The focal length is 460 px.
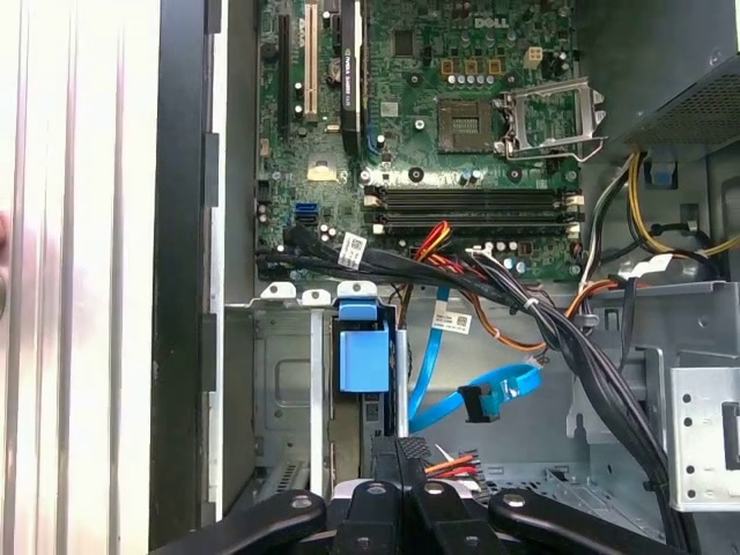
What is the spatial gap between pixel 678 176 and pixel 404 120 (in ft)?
0.731

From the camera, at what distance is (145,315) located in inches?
14.16

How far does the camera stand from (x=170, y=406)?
0.181m

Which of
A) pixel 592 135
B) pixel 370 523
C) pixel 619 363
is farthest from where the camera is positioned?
pixel 592 135

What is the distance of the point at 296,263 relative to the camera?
289 millimetres

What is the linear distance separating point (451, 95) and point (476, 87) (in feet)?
0.068

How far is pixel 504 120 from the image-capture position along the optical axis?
352 mm

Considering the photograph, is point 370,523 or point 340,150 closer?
point 370,523

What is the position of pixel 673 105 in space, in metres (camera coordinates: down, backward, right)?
(-0.103, -0.264, 0.178)

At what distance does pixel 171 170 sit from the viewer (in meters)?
0.187

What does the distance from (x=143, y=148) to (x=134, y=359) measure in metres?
0.168

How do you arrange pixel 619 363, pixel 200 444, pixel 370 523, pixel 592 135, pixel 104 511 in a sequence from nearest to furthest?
pixel 370 523
pixel 200 444
pixel 619 363
pixel 592 135
pixel 104 511

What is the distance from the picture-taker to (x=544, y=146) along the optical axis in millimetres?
335

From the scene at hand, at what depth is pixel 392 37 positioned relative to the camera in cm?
35.7

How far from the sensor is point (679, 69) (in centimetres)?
25.0

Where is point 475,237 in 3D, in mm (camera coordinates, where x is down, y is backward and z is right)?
(-33, -342, 81)

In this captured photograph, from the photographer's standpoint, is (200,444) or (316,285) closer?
(200,444)

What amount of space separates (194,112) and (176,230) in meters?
0.050

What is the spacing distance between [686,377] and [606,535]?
133 mm

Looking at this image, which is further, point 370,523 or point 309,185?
point 309,185

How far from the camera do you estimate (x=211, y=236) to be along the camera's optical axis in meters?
0.191

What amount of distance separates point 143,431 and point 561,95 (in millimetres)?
416

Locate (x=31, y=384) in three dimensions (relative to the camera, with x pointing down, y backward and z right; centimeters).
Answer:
(8.0, -35.5, -26.2)
